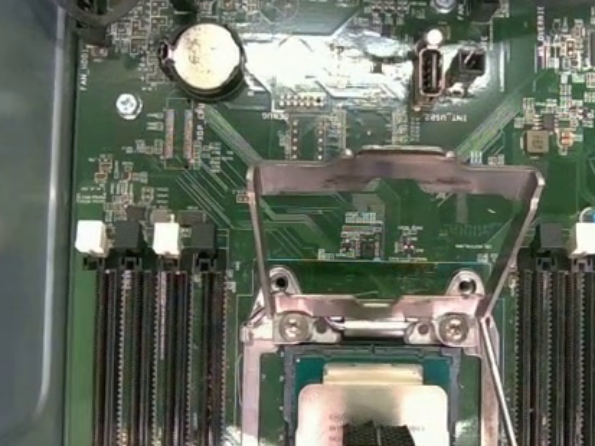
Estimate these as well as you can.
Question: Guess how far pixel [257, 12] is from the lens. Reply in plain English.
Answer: I'd say 7.0 inches.

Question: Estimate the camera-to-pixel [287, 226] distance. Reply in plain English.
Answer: I'd estimate 6.8 inches.

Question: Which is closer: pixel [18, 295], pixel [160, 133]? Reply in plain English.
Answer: Pretty sure it's pixel [18, 295].

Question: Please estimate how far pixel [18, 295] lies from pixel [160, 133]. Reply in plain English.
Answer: It's about 2.4 inches.

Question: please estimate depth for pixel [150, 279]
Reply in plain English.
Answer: 6.7 inches from the camera.

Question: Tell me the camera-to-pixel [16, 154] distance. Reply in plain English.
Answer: Pixel [16, 154] sits about 6.0 inches away.

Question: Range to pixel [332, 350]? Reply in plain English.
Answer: 6.5 inches from the camera.

